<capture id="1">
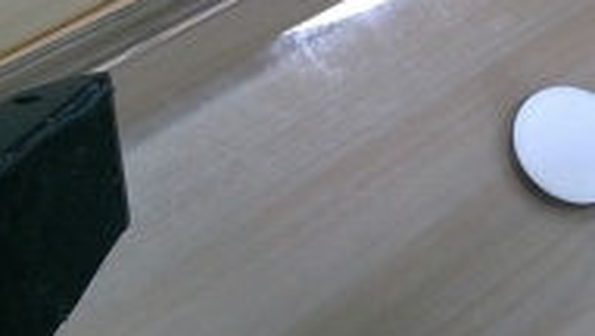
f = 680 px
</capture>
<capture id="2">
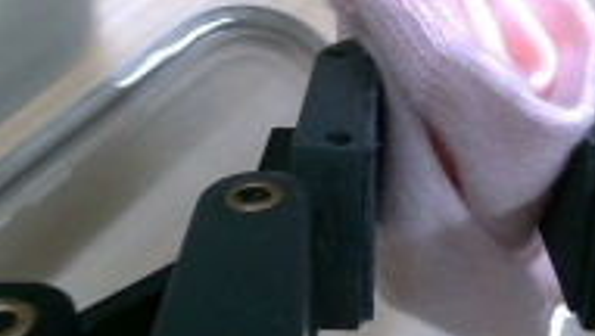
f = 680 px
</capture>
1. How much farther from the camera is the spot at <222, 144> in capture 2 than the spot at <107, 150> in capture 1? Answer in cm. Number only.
11.7
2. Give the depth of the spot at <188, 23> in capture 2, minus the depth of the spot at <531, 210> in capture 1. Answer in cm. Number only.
3.8
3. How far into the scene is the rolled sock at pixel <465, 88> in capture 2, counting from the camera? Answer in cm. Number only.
8.1
